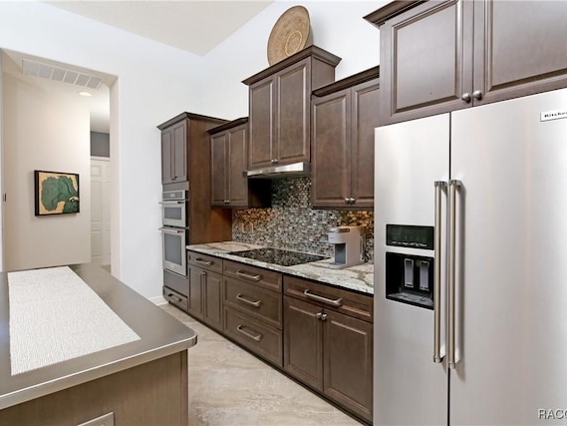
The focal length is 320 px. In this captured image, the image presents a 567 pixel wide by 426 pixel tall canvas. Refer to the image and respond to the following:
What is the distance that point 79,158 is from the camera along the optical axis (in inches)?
218

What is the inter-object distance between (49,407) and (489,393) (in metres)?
1.51

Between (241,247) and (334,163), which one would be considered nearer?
(334,163)

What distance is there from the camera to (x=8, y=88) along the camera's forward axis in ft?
13.7

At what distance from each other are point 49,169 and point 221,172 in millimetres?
3240

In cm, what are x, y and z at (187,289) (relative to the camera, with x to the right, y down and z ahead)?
(-108, 87, 370)

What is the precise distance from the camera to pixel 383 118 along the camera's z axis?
170 centimetres

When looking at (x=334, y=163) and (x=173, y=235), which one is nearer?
(x=334, y=163)

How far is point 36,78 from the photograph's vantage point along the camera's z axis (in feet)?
15.0

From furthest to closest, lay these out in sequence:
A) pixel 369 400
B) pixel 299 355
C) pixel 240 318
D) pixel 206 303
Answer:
1. pixel 206 303
2. pixel 240 318
3. pixel 299 355
4. pixel 369 400

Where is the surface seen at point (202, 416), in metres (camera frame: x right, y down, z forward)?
(-0.50, 1.26, 2.02)

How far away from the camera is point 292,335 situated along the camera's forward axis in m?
2.29

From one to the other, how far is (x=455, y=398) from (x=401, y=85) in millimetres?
1486

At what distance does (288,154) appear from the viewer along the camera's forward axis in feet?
8.71

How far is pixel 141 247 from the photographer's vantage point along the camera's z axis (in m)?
4.13

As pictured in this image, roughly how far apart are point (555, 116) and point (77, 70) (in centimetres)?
445

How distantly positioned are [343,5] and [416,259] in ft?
7.51

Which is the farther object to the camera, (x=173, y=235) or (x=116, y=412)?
(x=173, y=235)

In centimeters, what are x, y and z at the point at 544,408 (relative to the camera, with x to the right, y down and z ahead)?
(95, 71, 115)

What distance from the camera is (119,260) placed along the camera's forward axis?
4012mm

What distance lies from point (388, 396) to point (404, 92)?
155 cm

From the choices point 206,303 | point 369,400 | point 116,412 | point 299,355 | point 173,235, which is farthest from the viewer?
point 173,235

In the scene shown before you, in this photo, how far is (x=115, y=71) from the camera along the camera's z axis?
3.94 meters
